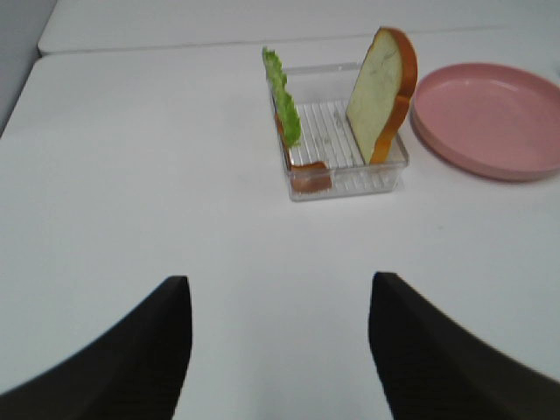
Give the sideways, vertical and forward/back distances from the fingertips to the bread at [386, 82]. Right 0.120 m, then up 0.016 m, then forward 0.369 m.
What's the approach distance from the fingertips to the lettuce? Approximately 0.399 m.
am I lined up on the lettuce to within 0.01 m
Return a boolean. False
